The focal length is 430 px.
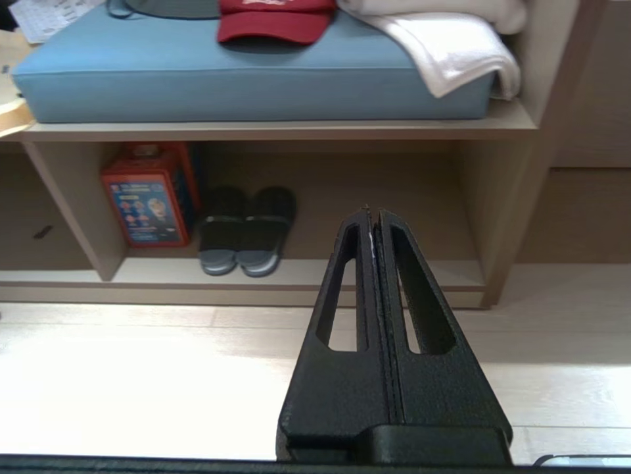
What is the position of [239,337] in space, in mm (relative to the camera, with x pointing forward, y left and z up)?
(888, 155, -206)

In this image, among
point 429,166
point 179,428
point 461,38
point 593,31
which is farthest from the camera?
point 429,166

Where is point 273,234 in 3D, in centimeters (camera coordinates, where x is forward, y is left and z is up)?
(95.6, 9.0, 0.7)

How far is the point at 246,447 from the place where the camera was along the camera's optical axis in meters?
0.725

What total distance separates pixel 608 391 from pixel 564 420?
0.112 m

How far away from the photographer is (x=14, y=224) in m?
1.073

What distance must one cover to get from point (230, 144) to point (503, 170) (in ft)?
2.493

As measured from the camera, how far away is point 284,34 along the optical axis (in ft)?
2.015

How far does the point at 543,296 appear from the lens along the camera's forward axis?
2.992ft

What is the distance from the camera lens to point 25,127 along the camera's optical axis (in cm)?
68.8

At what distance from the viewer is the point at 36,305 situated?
97.6 cm

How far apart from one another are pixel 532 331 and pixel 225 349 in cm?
62.9

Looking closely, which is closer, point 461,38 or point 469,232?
point 461,38

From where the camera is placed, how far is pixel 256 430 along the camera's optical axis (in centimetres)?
74.9

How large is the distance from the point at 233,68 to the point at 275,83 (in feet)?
0.207

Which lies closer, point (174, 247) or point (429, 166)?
point (174, 247)

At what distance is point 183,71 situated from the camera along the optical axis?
63.0 cm
